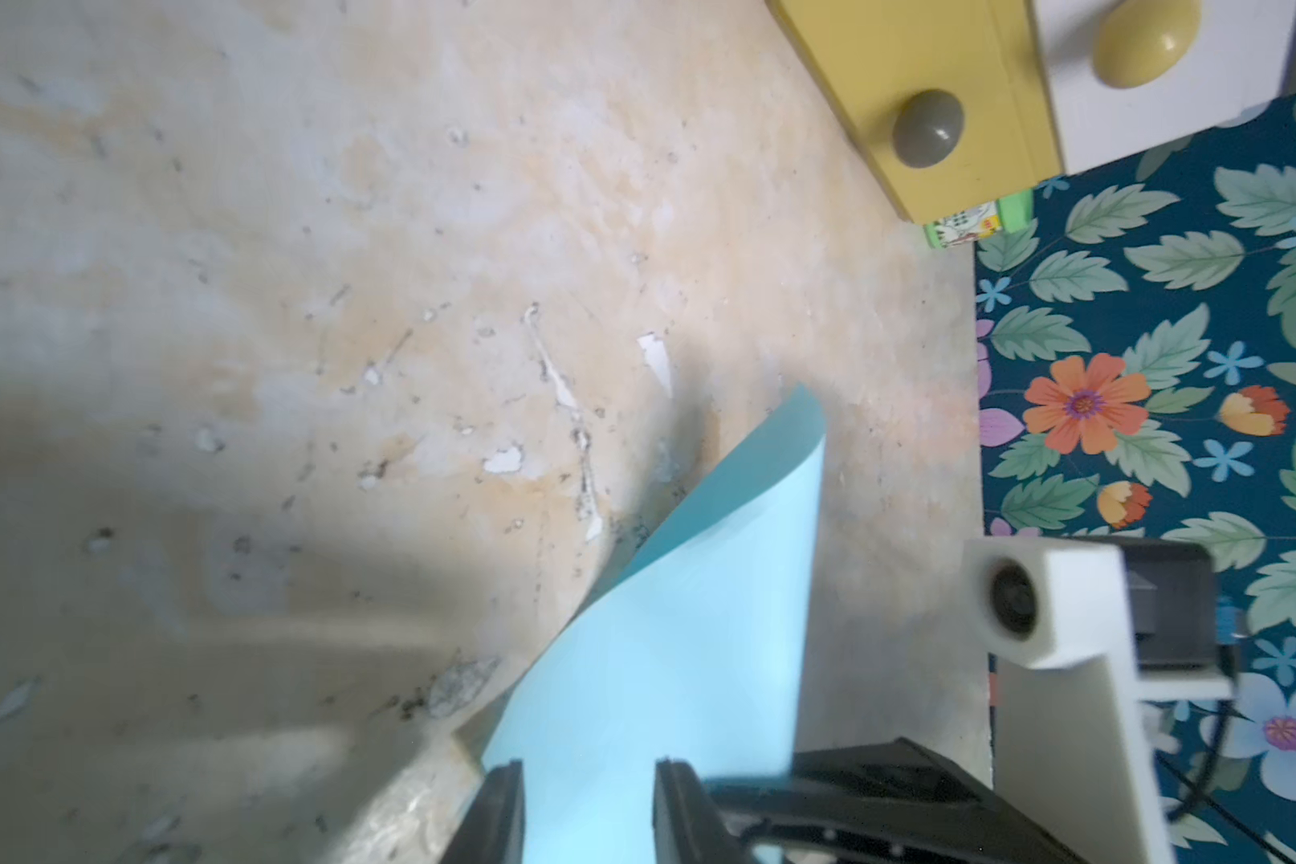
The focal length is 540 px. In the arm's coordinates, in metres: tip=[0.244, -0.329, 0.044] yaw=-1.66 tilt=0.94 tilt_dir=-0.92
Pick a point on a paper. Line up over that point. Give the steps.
Paper: at (669, 674)
Spot straight below the gripper: (496, 742)
Offset right in the image: about 0.039 m
Offset up in the image: about 0.011 m
Image right, in the arm's axes = (cos(yaw), sin(yaw)) = (cos(-1.66), sin(-1.66)) = (-0.089, -0.996)
Image up, in the arm's axes = (-sin(yaw), cos(yaw)) = (0.996, -0.089)
Move = offset right * image right + offset up * image up = 0.039 * (-0.089, -0.996) + 0.011 * (0.996, -0.089) = (0.007, -0.040) m
New position = tip + move = (0.244, -0.329) + (0.007, -0.040) = (0.251, -0.369) m
Distance to move = sqrt(0.007^2 + (-0.040)^2) = 0.041 m
Lined up to begin with (within 0.02 m)? 0.041 >= 0.02, so no
